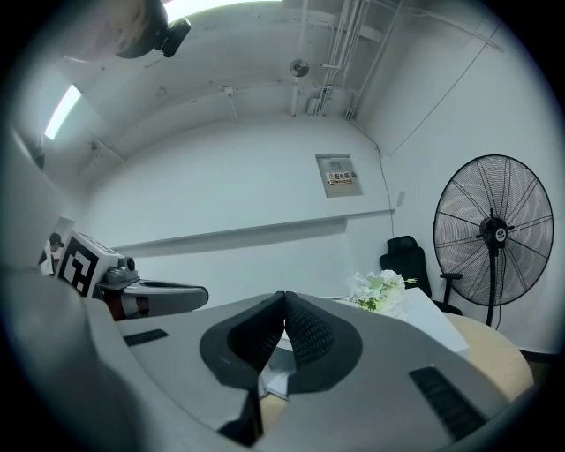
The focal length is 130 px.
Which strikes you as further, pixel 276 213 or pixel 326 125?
pixel 326 125

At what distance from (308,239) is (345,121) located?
5.919 feet

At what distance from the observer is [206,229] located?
1129 mm

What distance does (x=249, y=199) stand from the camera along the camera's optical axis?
1209 millimetres

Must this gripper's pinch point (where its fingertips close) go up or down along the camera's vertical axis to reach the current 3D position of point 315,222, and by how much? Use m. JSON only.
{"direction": "up", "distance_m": 0.122}

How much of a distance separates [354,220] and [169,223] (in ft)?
6.215

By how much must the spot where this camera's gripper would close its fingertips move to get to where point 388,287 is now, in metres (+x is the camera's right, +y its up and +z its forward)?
(0.199, -0.055, 0.098)

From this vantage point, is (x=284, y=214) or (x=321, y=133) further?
(x=321, y=133)

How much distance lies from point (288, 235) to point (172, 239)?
3.968 feet

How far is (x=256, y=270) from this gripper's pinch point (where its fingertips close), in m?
1.201

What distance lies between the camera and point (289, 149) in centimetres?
135.4

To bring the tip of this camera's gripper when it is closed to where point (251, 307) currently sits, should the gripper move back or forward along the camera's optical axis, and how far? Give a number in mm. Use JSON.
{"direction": "back", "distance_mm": 26}

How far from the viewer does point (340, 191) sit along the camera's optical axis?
1313 mm

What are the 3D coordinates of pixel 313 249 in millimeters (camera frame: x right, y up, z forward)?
(268, -193, 1290)

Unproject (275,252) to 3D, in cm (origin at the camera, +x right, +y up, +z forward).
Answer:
(-10.2, -21.5, 126.9)

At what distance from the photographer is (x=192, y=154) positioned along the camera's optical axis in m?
1.292

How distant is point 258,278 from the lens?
3.976ft

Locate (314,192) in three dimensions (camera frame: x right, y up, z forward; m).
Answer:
(0.275, 0.368, 1.263)

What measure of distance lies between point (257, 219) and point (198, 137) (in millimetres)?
1435

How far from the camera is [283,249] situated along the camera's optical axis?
1.277m

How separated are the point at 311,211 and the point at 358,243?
57.9 cm

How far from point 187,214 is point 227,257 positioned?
1.919 ft

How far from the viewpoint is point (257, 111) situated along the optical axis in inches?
56.56

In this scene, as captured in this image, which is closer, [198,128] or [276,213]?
[276,213]

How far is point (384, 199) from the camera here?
1298 mm
